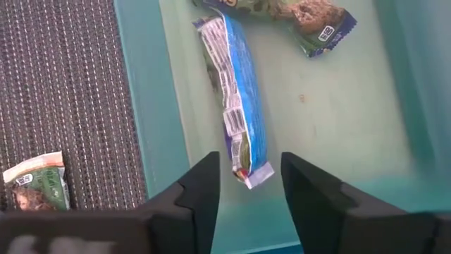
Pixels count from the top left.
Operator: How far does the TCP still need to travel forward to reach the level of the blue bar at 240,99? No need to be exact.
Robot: 2in.
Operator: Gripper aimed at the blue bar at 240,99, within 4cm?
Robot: Yep.
